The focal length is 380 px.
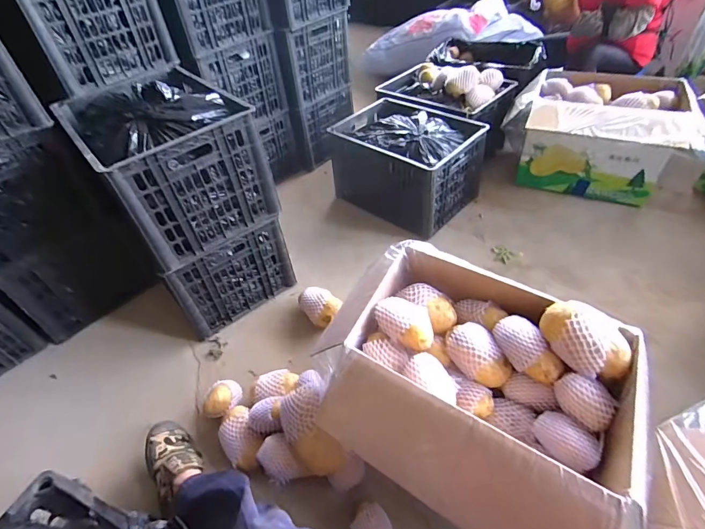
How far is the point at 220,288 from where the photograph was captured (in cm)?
103.9

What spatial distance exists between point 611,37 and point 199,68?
1.37 meters

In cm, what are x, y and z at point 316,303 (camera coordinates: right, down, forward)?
(-10.0, 10.9, 106.8)

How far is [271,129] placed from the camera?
1465mm

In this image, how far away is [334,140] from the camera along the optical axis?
132.1 cm

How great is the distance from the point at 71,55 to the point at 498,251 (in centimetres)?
128.1

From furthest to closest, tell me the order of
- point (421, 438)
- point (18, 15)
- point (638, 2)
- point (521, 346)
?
point (638, 2), point (18, 15), point (521, 346), point (421, 438)

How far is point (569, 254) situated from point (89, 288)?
1454mm

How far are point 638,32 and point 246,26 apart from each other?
51.97 inches

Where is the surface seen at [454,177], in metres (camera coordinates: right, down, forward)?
(0.335, -0.285, 1.248)

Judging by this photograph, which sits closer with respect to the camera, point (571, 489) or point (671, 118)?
point (571, 489)

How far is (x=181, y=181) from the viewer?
2.683 feet

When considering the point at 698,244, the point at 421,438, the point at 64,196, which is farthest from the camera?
the point at 698,244

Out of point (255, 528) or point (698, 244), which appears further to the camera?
point (698, 244)

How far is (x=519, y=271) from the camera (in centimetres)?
116.6

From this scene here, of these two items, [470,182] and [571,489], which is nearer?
[571,489]

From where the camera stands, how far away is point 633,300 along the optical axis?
1.05m

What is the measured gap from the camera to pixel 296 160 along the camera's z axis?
5.224 feet

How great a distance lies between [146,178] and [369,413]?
62.4 centimetres

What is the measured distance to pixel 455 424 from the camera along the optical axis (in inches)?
22.59

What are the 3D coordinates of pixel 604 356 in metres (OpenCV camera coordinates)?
(0.402, 0.147, 0.607)

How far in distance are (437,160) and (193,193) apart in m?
0.71

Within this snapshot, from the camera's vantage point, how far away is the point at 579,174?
4.245ft
